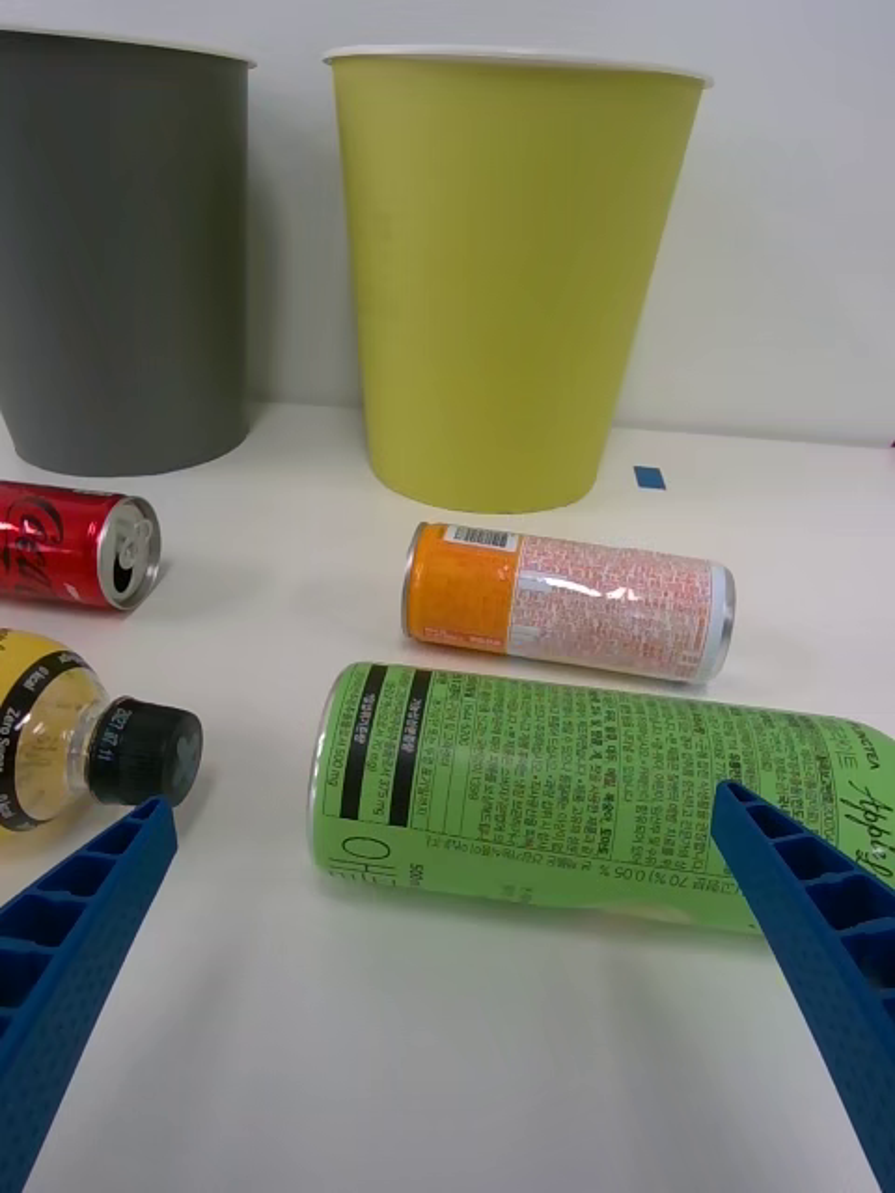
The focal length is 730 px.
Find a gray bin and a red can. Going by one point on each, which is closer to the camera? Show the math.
Gray bin: pixel (122, 252), depth ≈ 38.9 cm
Red can: pixel (71, 543), depth ≈ 31.1 cm
Depths: 31.1 < 38.9
Closer: red can
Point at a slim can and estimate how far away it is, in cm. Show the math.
Location: (569, 601)
Edges: (404, 577), (732, 628)
Size in the image = √((732 − 404)² + (628 − 577)²) = 332 px
Physical size ≈ 13.2 cm
Distance = focal length × physical size ÷ size in the image = 730 × 13.2 ÷ 332 = 29.0 cm
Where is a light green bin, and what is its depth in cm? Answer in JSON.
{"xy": [504, 282], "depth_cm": 36.7}
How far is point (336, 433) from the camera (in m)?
0.552
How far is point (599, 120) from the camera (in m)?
0.324
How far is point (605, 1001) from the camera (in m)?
0.198
